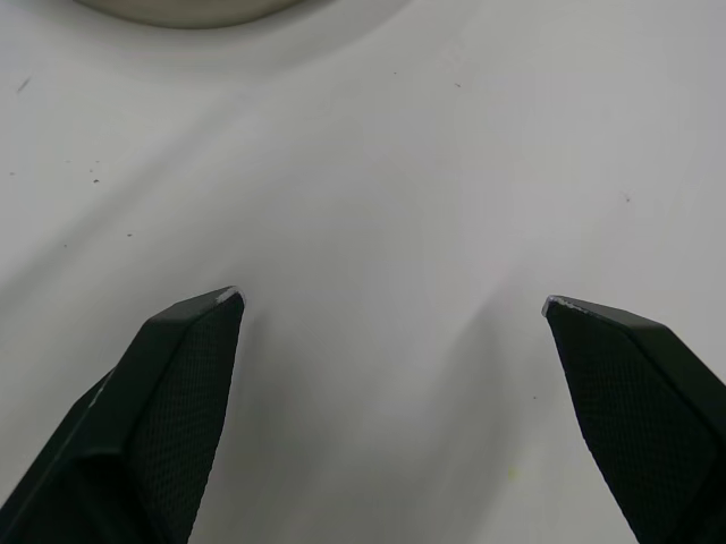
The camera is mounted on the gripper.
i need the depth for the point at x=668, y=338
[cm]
7.1
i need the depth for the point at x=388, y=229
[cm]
12.4
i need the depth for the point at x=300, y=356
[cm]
11.0
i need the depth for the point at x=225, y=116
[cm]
11.9
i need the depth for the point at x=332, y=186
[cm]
12.2
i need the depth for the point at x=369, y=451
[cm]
10.9
